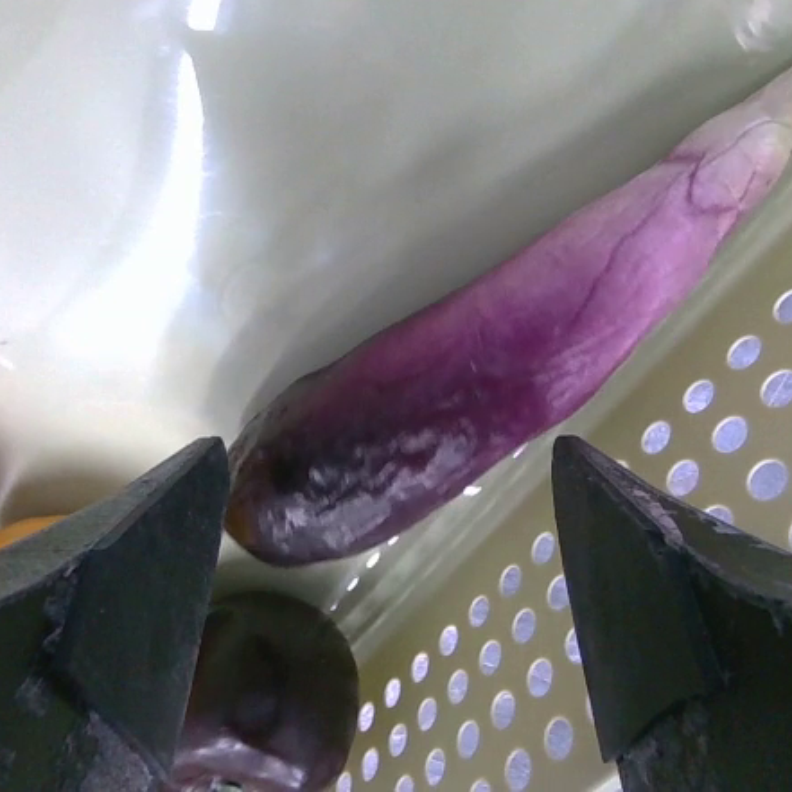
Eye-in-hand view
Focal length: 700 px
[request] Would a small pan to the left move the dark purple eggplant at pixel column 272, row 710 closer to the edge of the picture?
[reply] No.
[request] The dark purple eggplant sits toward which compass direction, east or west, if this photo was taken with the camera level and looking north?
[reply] West.
